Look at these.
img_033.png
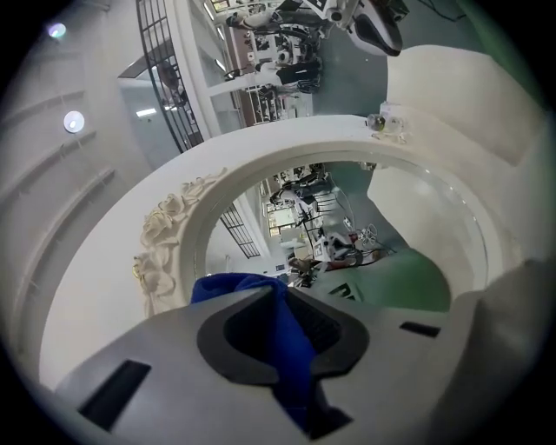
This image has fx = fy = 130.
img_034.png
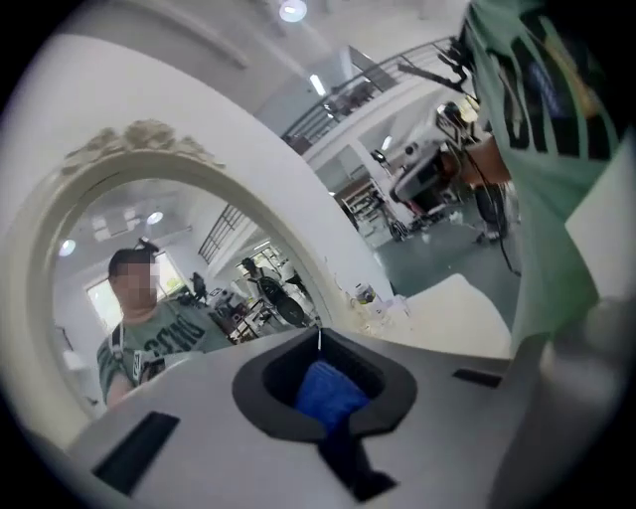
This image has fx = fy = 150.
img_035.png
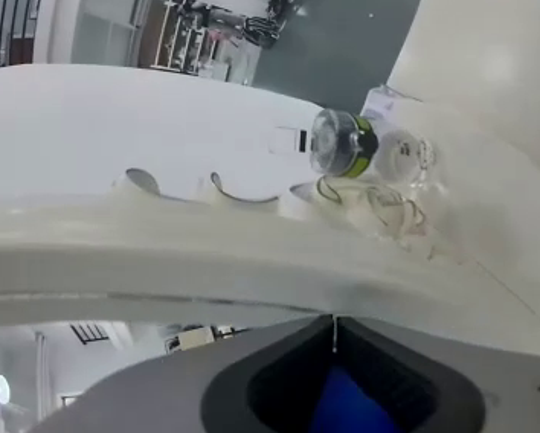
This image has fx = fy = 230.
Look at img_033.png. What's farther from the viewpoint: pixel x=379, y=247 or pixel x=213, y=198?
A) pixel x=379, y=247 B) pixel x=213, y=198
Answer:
A)
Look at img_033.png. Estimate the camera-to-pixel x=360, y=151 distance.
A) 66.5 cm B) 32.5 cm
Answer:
B)
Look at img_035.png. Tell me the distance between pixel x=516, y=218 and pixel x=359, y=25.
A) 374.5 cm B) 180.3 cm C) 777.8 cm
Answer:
B)
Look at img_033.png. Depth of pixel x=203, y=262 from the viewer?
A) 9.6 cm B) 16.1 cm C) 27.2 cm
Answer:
B)
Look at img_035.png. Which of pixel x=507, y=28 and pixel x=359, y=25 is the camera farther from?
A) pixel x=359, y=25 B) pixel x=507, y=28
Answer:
A)
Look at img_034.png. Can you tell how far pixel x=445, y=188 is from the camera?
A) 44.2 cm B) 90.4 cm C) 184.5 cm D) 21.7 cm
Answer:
D)
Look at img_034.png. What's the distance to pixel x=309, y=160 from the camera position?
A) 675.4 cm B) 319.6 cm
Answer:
B)
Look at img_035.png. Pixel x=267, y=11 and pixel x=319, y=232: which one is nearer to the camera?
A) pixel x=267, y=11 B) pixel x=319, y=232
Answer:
B)
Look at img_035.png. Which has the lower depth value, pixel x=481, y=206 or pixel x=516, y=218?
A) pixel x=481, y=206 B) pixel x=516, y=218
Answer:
B)
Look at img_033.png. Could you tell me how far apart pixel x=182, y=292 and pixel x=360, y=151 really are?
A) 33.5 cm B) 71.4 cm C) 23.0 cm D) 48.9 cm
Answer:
D)
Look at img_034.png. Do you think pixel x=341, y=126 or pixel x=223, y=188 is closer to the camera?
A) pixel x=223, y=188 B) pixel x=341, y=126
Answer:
A)
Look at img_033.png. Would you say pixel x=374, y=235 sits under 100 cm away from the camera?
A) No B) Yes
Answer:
A)
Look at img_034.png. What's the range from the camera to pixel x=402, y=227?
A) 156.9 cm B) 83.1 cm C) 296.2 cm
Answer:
C)
